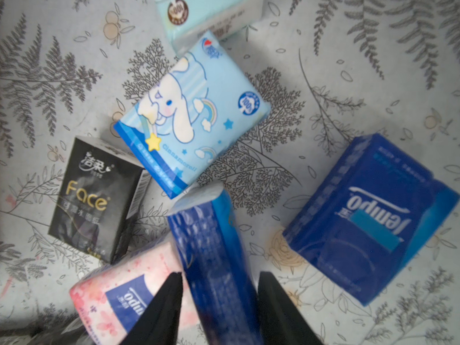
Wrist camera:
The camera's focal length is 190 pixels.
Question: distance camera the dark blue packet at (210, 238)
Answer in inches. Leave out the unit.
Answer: 3

